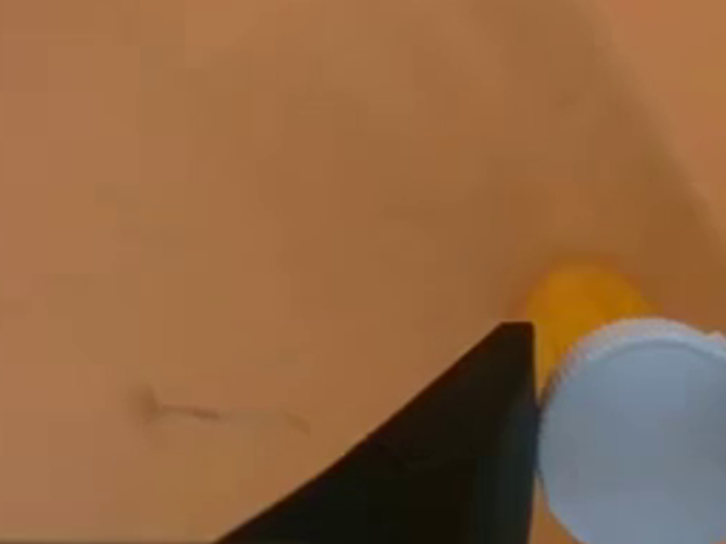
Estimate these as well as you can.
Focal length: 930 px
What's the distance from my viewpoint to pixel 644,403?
Approximately 9.7 cm
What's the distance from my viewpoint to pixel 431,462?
Approximately 7.2 cm
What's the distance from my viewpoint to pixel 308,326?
Approximately 16.5 cm
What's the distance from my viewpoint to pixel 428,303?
Approximately 16.3 cm
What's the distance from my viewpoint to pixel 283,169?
Approximately 16.1 cm
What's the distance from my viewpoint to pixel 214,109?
Approximately 16.0 cm
